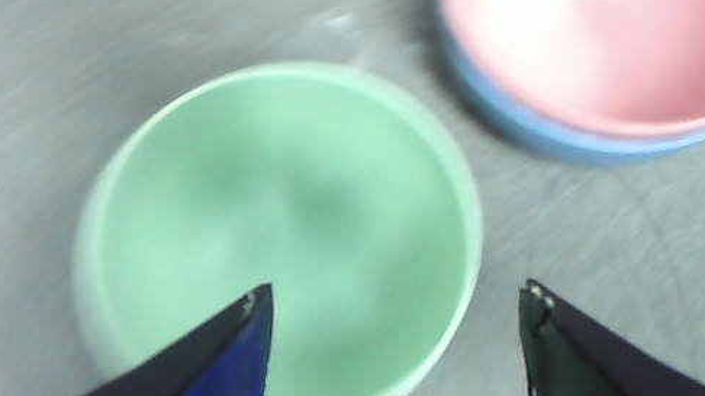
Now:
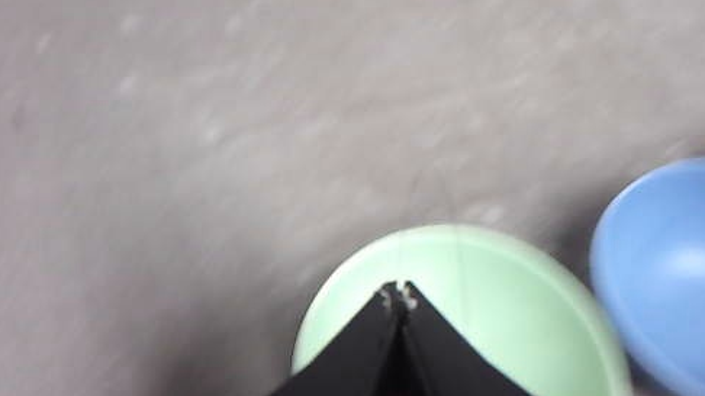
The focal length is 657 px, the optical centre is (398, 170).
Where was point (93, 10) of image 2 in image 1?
out of view
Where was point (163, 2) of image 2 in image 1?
out of view
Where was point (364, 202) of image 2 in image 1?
[182, 43]
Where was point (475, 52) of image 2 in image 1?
out of view
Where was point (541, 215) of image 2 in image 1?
[397, 6]
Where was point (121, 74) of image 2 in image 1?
out of view
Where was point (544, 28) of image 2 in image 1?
out of view
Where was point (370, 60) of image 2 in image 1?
out of view
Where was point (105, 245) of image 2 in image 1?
out of view
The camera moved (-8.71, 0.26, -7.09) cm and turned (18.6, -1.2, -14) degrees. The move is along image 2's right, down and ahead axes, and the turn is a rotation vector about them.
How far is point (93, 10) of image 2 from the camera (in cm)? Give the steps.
Match in image 1: out of view, so can't triangulate
Estimated depth ≈ 57.3 cm
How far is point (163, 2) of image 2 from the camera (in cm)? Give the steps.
Match in image 1: out of view, so can't triangulate
Estimated depth ≈ 58.9 cm
